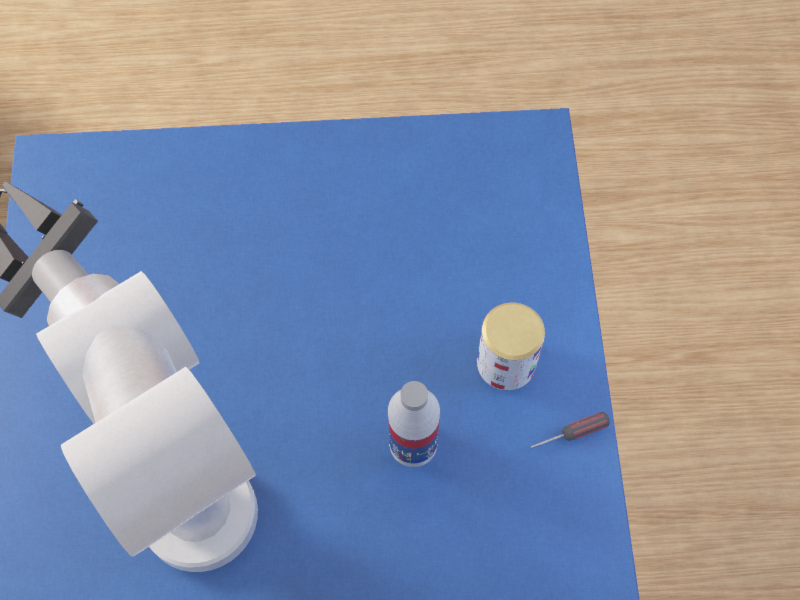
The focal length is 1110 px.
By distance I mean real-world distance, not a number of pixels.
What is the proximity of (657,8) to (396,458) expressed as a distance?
5.923 feet

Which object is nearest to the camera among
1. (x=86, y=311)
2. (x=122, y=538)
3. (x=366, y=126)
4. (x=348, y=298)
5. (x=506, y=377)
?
(x=122, y=538)

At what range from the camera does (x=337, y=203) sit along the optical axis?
1510 mm

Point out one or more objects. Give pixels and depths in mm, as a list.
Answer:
- screwdriver [581,428]: 1354 mm
- bottle [413,424]: 1230 mm

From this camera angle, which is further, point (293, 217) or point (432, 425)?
point (293, 217)

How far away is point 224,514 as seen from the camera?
50.17 inches

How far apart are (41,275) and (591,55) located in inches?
74.21

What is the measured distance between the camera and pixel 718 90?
266.1 cm

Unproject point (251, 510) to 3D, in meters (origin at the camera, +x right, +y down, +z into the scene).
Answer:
(-0.173, 0.245, 1.298)

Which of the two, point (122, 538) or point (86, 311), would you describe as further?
point (86, 311)

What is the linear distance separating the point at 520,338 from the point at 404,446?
0.18m

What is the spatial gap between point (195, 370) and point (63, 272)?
13.29 inches

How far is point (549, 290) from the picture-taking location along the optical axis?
57.20 inches

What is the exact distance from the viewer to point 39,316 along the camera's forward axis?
1.44m

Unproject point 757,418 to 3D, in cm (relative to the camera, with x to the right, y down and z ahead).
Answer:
(74.4, 24.6, 231.4)

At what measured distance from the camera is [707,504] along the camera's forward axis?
2.24m

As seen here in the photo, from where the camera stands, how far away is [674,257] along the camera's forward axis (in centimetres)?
247.3

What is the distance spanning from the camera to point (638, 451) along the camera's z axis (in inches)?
89.99
